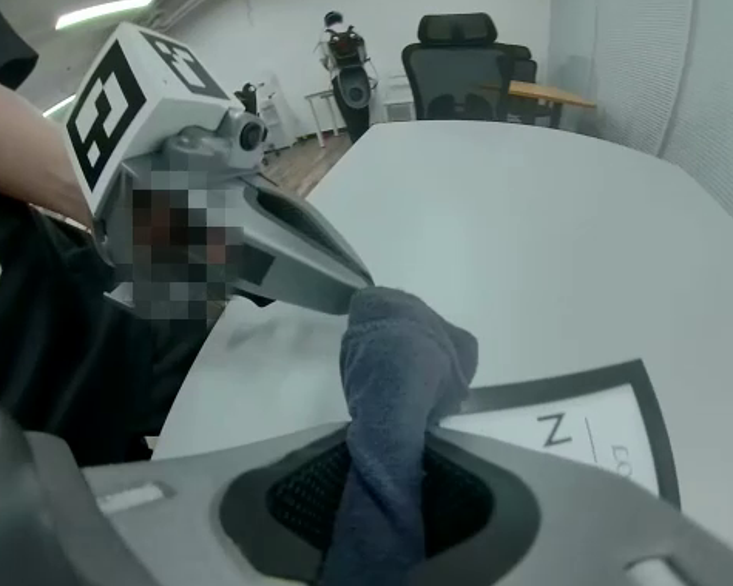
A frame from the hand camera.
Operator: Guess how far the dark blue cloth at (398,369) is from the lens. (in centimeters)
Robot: 10 centimeters, roughly.
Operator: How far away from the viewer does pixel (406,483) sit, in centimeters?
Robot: I'd estimate 7 centimeters.
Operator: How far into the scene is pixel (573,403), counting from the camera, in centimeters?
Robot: Roughly 11 centimeters from the viewpoint.
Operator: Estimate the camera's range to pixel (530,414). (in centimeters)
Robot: Approximately 11 centimeters.
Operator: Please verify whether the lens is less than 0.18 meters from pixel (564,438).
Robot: Yep
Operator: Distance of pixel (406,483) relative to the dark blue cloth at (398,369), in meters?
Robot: Looks like 0.04 meters.
